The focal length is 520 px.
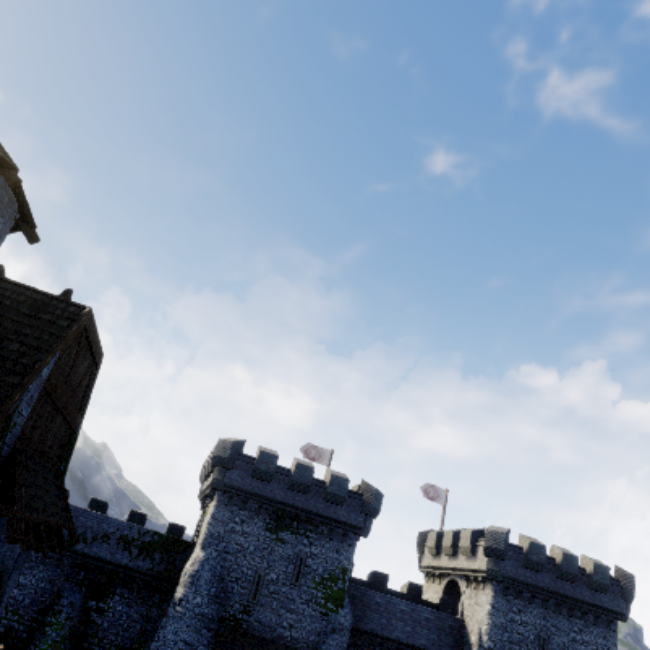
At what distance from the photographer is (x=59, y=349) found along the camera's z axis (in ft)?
30.6

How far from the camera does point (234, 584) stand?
101 ft

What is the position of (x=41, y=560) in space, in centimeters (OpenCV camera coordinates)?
(-1796, 1492, 3035)

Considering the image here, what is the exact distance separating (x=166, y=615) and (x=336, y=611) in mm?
10523

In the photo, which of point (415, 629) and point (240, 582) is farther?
point (415, 629)

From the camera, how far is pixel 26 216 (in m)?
13.2

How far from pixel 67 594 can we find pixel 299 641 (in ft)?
47.7

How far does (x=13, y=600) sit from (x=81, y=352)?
27.8m

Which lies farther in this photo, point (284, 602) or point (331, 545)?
point (331, 545)

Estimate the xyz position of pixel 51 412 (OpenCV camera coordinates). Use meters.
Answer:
(-5.89, 1.91, 10.47)

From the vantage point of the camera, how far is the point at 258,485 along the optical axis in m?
33.1

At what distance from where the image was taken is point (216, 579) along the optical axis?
3033cm

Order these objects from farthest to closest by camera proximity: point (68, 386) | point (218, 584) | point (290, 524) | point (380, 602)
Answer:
point (380, 602), point (290, 524), point (218, 584), point (68, 386)

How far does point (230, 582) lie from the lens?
30755 millimetres

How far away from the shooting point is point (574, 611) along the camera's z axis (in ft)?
121

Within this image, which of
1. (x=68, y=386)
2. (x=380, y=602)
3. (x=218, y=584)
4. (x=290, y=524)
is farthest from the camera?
(x=380, y=602)

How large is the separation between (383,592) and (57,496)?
34.1 m

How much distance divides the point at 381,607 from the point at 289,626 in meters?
7.85

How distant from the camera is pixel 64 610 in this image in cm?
2903

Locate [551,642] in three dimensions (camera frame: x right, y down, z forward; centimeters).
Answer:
(1505, 2155, 3563)

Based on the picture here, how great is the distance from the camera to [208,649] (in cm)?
2882

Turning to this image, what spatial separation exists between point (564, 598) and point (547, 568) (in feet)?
7.39

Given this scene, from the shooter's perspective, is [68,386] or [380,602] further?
[380,602]
